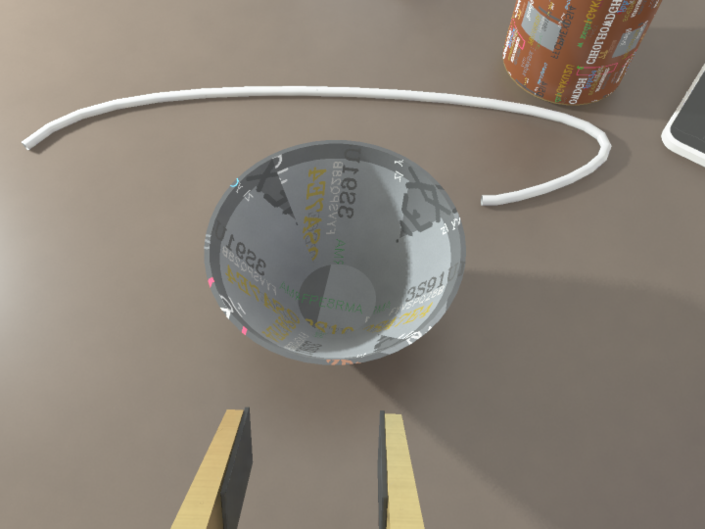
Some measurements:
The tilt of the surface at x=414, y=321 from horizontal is 60 deg.
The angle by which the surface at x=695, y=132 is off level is 0 deg.
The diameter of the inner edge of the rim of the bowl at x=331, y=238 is 105 millimeters.
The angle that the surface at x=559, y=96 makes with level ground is 90 deg.
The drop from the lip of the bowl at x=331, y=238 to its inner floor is 54 millimeters.
